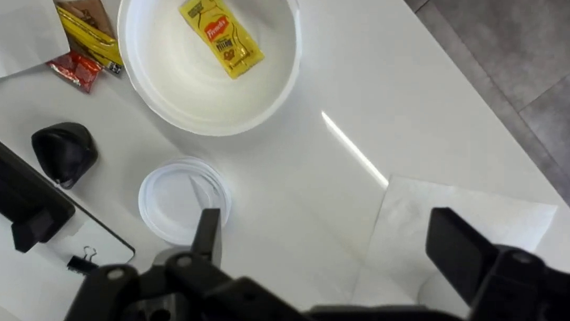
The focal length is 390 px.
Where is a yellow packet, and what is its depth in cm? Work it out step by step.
Location: (223, 33)
Opposite edges: (206, 43), (237, 20)
Size in pixels = sqrt((237 - 206)^2 + (43 - 20)^2) = 39 px
Actual size: about 3.6 cm
Distance = focal length * actual size / size in pixels = 390 * 3.6 / 39 = 36.0 cm
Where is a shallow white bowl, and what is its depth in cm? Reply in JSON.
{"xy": [188, 86], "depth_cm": 38.0}
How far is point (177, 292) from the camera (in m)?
0.109
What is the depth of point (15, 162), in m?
0.424
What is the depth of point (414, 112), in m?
0.383
